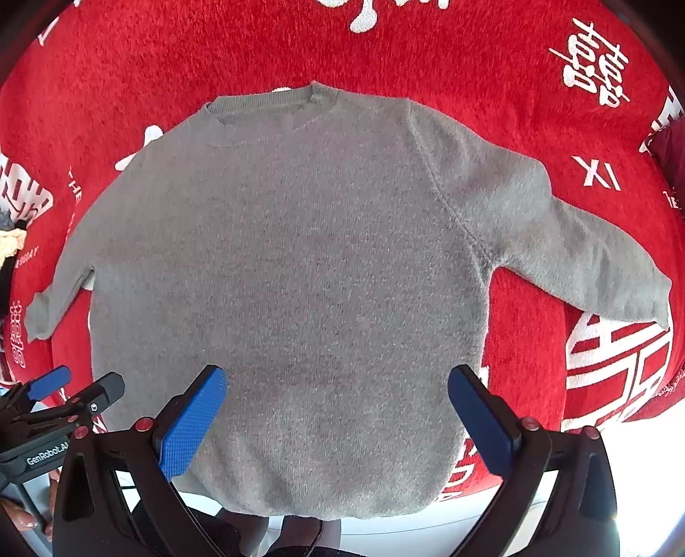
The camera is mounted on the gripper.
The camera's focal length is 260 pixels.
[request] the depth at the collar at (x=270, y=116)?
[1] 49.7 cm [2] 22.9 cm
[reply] [2]
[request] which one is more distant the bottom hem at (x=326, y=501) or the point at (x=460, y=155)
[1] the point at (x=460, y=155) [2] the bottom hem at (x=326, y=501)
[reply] [1]
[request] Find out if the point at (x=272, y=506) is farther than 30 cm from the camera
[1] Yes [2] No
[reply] [2]
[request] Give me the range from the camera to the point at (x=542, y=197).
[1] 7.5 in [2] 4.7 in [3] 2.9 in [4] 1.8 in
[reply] [1]
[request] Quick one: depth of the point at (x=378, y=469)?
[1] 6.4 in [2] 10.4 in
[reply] [1]
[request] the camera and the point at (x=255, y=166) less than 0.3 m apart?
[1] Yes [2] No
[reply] [1]
